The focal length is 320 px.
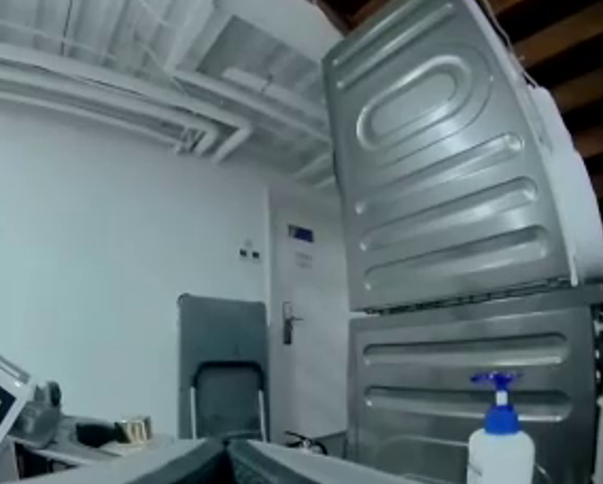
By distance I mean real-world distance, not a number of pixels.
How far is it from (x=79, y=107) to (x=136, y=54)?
50.8 centimetres

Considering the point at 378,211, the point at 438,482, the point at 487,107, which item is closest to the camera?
the point at 438,482

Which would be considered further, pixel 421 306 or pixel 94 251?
pixel 94 251

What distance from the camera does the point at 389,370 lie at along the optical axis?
0.668 metres

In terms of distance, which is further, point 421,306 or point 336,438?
point 336,438

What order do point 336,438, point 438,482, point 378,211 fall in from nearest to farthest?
point 438,482 < point 378,211 < point 336,438

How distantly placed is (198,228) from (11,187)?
1238mm

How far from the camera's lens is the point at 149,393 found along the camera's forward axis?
1.601m

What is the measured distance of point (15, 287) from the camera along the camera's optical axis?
127.7 centimetres

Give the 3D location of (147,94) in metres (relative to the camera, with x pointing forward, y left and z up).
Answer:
(1.698, 0.875, 0.907)

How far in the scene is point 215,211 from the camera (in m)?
2.295

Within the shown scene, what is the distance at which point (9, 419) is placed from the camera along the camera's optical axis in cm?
13.1

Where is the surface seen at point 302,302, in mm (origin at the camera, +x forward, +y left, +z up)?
(2599, -16, -491)

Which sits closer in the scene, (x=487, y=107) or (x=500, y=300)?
(x=500, y=300)

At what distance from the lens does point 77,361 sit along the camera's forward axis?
4.558ft

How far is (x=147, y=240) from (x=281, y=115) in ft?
3.966

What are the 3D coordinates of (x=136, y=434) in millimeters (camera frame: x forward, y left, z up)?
(202, 125, -151)

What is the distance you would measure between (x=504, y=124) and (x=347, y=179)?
1.298ft

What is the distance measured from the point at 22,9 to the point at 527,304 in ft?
8.186

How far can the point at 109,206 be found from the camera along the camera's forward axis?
1.772 m

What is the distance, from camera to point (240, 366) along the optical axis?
1871 millimetres

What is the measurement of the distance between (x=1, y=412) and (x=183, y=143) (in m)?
2.276

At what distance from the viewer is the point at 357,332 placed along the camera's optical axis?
75.2 centimetres
